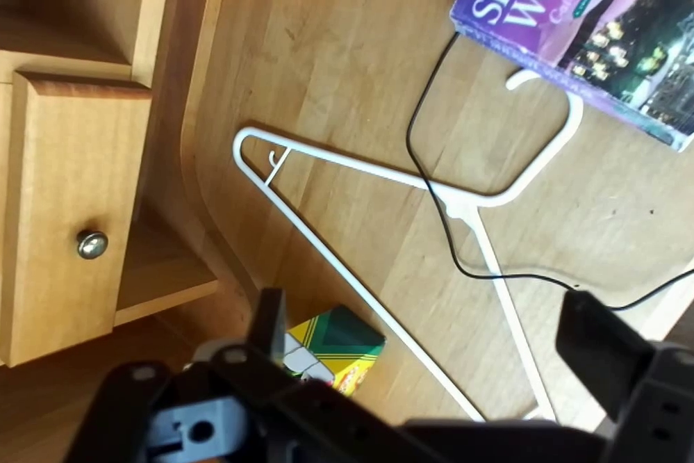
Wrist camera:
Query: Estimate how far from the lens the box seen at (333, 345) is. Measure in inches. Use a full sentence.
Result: The box seen at (333, 345) has a depth from the camera of 17.0 inches.
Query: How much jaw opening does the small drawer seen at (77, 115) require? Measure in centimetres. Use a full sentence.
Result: In reality, the small drawer seen at (77, 115) is 8.2 centimetres wide.
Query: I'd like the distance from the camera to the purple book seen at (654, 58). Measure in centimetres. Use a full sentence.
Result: The distance between the lens and the purple book seen at (654, 58) is 29.5 centimetres.
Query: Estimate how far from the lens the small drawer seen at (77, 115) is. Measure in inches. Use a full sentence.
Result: From the lens, the small drawer seen at (77, 115) is about 12.1 inches away.
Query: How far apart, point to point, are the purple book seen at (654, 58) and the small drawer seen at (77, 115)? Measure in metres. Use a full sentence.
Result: A string stretched from the purple book seen at (654, 58) to the small drawer seen at (77, 115) would measure 0.342 metres.
